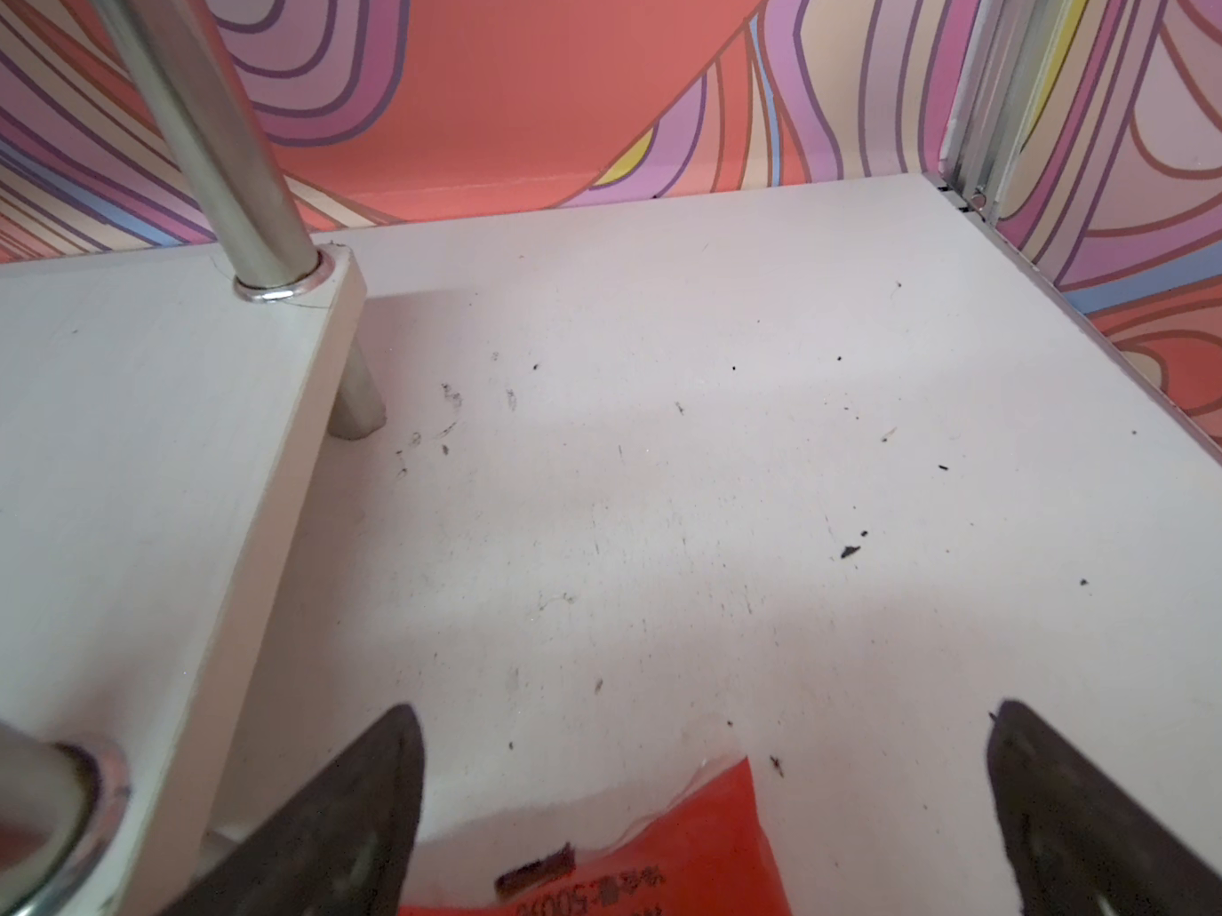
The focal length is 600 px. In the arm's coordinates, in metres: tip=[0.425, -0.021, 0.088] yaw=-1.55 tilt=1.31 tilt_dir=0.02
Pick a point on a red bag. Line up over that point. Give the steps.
Red bag: pixel (691, 876)
Where the gripper would land: (693, 846)
Gap right in the image ≈ 0.000 m
Gap up in the image ≈ -0.005 m
Image right, in the arm's axes = (cos(yaw), sin(yaw)) = (cos(-1.55), sin(-1.55)) = (0.021, -1.000)
Image up, in the arm's axes = (-sin(yaw), cos(yaw)) = (1.000, 0.021)
Move = gap right * image right + gap up * image up = 0.000 * (0.021, -1.000) + (-0.005) * (1.000, 0.021) = (-0.005, 0.000) m
New position = tip + move = (0.425, -0.021) + (-0.005, 0.000) = (0.420, -0.021) m
Length of the move = sqrt((-0.005)^2 + 0.000^2) = 0.005 m
Already lined up (within 0.02 m)? 0.005 < 0.02, so yes
